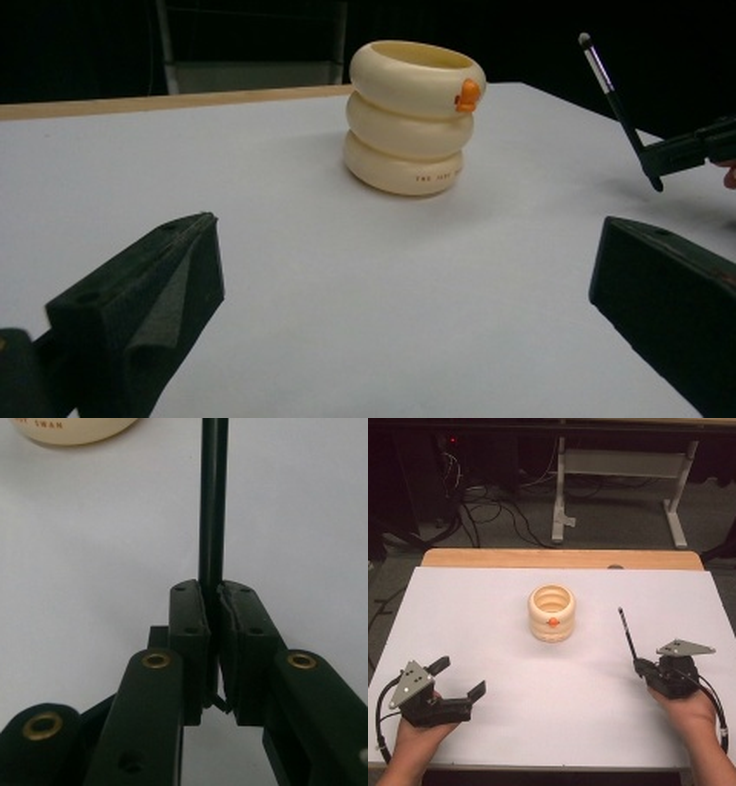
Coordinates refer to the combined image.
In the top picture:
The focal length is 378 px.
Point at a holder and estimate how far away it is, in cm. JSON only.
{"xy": [412, 119], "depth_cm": 26.5}
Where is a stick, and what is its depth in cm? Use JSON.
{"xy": [612, 95], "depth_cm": 31.5}
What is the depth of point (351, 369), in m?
0.172
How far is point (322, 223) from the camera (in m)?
0.261
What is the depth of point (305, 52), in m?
1.769
